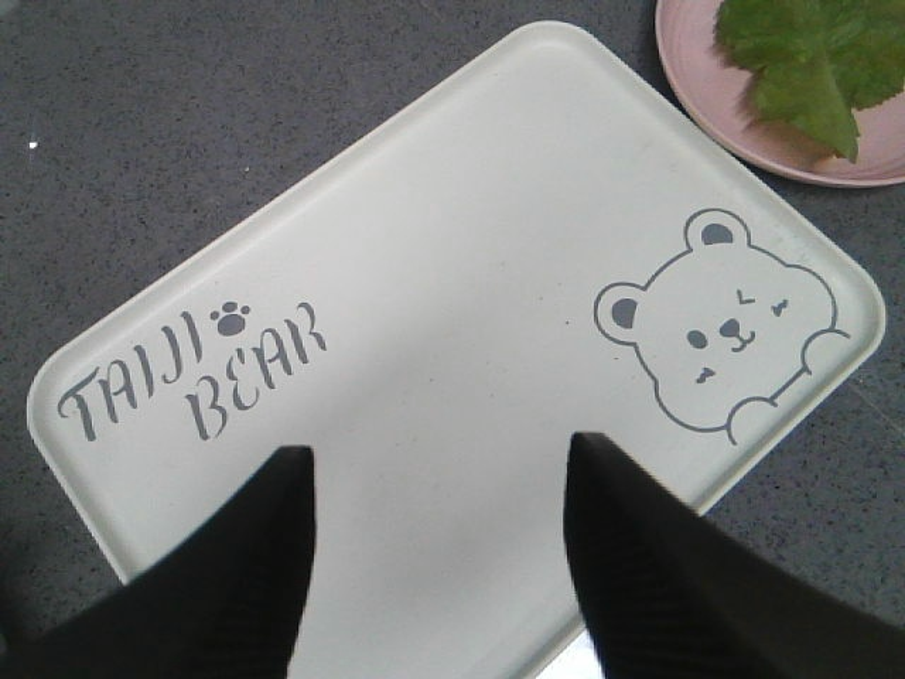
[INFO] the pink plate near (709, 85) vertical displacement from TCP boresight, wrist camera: up 4.3 cm
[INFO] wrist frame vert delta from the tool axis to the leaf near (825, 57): up 5.9 cm
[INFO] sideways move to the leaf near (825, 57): right 22.6 cm
